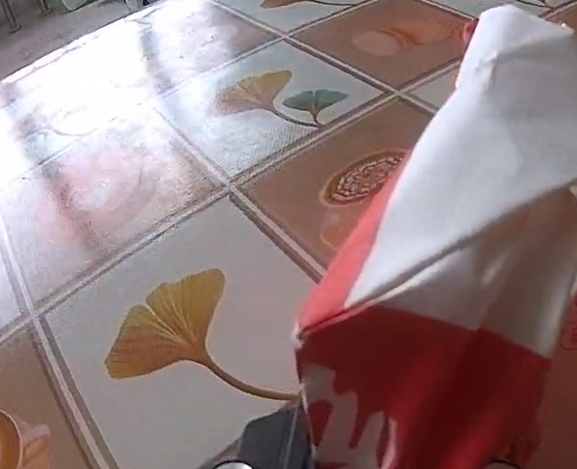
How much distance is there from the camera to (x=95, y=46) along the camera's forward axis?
0.37m

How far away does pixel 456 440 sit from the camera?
0.07m

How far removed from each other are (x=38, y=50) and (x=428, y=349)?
6.389 ft

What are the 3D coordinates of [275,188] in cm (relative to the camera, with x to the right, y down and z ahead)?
(-0.5, -1.9, 22.8)

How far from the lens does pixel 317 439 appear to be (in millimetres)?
77

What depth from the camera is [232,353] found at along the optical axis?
0.18 metres

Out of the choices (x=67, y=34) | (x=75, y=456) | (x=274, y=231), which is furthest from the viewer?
(x=67, y=34)

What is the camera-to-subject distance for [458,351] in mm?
71

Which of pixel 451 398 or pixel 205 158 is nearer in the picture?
pixel 451 398

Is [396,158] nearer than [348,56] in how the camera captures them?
Yes

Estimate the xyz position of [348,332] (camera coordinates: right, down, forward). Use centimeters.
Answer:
(0.8, 1.4, 7.3)

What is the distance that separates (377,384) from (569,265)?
0.106 feet

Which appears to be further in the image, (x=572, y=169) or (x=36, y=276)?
(x=36, y=276)

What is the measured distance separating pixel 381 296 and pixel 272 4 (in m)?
0.34

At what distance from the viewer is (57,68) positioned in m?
0.36

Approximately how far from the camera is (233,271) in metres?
0.20

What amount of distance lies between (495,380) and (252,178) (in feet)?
0.58

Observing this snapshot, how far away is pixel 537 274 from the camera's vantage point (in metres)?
0.07

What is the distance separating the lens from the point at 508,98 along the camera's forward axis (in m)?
0.08

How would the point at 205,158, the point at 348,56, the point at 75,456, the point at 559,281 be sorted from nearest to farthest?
the point at 559,281 < the point at 75,456 < the point at 205,158 < the point at 348,56

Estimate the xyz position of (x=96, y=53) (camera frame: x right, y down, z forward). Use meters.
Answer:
(-0.144, -0.132, 0.365)

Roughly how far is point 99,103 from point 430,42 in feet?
0.66

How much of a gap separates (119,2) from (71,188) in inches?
72.88
